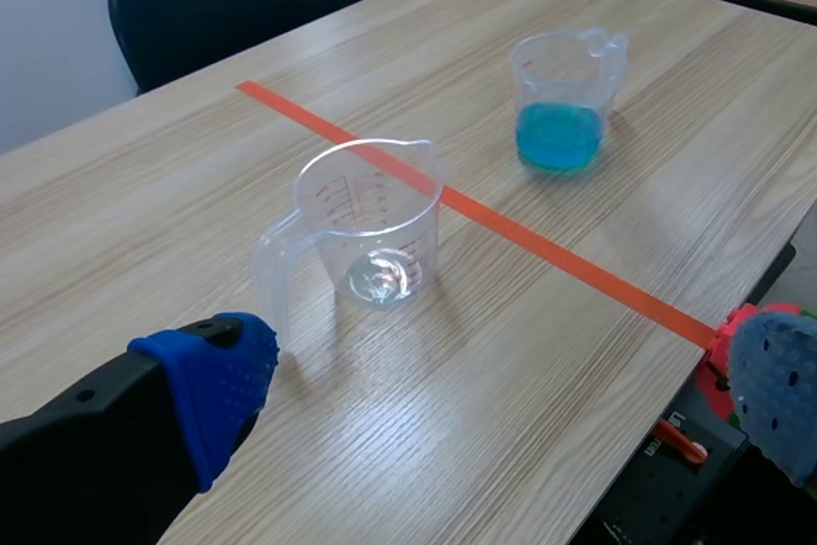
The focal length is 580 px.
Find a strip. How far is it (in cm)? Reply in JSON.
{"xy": [645, 303], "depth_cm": 40.2}
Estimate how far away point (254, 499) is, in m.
0.318
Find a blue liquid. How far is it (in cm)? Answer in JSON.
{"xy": [558, 134], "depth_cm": 47.3}
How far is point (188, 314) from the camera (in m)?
0.408
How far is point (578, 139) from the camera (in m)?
0.477
